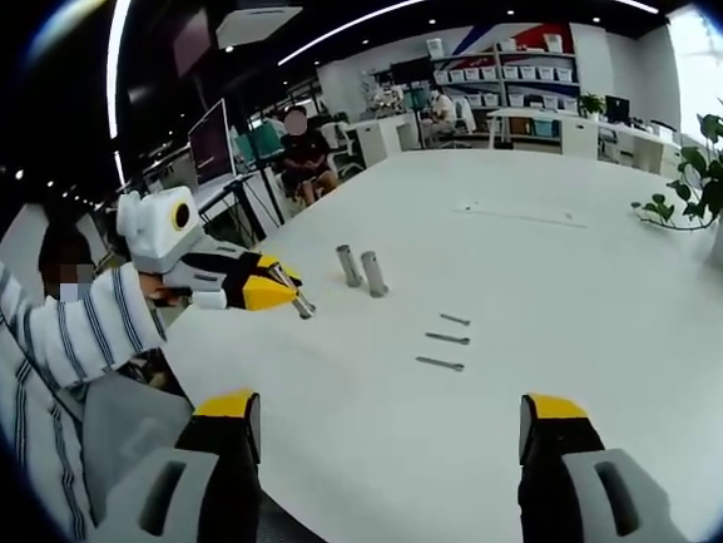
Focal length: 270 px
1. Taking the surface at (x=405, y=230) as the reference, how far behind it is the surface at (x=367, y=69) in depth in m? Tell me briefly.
3.98 m behind.
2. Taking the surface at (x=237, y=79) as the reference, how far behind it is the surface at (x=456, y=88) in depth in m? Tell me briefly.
2.49 m behind.
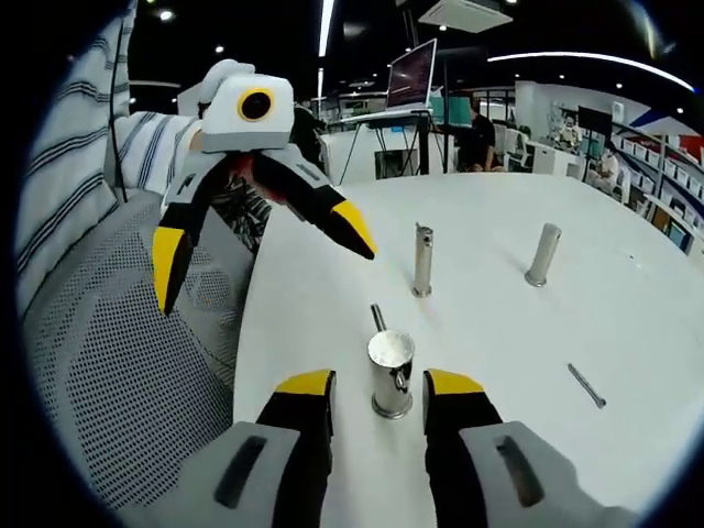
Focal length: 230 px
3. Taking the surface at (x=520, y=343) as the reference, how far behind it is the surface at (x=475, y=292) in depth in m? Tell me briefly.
0.05 m behind.
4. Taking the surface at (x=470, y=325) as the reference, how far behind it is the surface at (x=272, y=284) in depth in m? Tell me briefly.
0.07 m behind.
